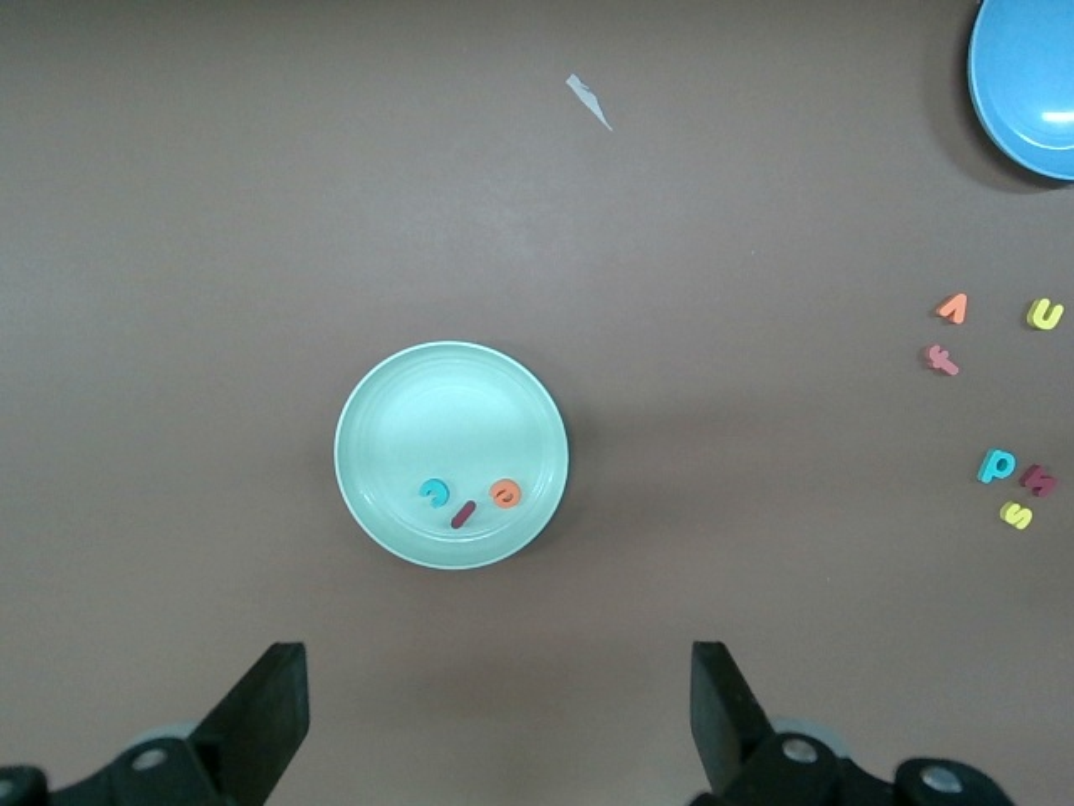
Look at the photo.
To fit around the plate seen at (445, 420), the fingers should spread 19.7 centimetres.
